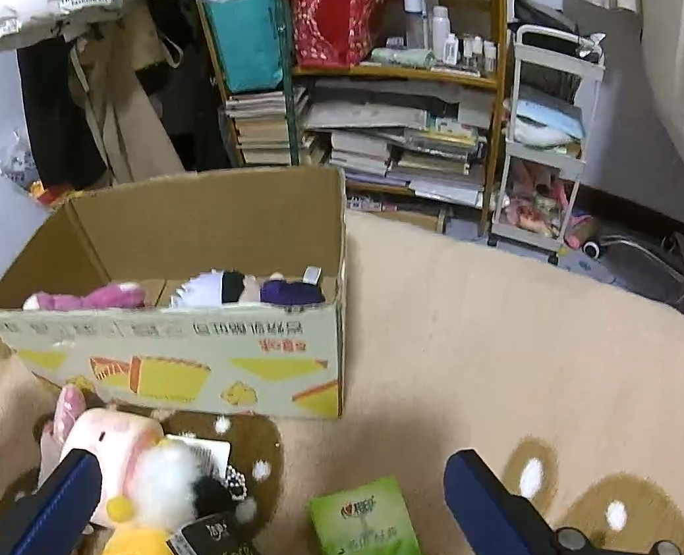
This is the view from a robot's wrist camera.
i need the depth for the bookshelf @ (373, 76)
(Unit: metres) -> Approximately 0.893 metres.
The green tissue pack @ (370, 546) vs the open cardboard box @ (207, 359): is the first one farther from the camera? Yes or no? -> No.
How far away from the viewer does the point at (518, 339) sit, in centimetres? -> Approximately 31.2 centimetres.
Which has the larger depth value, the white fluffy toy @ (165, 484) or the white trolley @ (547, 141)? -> The white trolley.
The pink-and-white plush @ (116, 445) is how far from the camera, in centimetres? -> Approximately 20.0 centimetres.
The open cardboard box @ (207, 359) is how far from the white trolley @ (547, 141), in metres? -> Approximately 0.858 metres.
